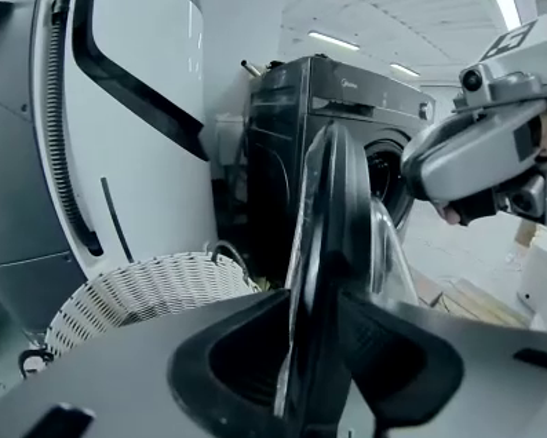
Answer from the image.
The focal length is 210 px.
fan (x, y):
Can't see any fan
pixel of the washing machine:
(342, 109)
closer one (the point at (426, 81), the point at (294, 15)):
The point at (294, 15)
